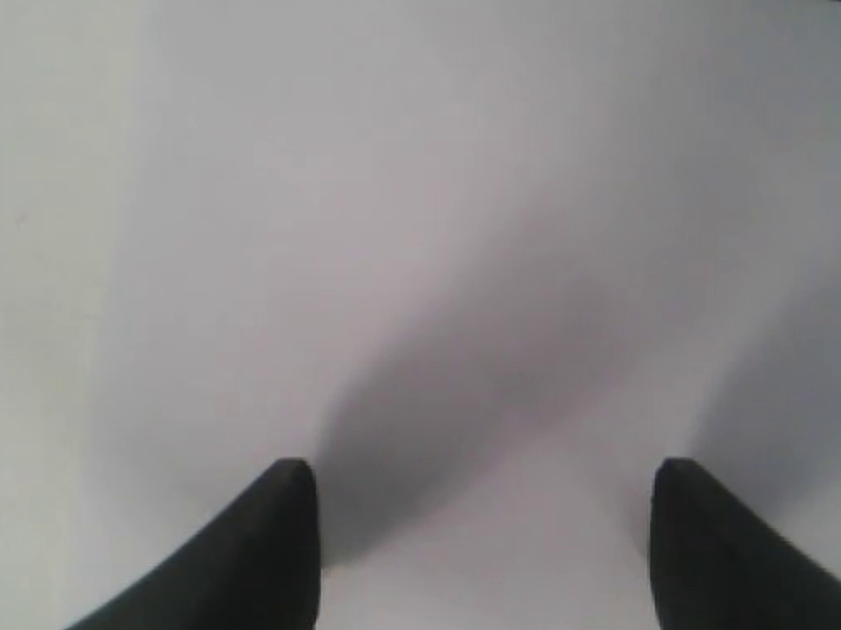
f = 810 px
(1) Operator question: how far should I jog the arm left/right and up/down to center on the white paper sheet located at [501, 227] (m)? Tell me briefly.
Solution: Move 0.002 metres to the right and 0.039 metres up.
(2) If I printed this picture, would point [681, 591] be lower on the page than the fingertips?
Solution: Yes.
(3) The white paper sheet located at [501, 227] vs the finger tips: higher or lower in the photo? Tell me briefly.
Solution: The white paper sheet located at [501, 227] is higher in the photo.
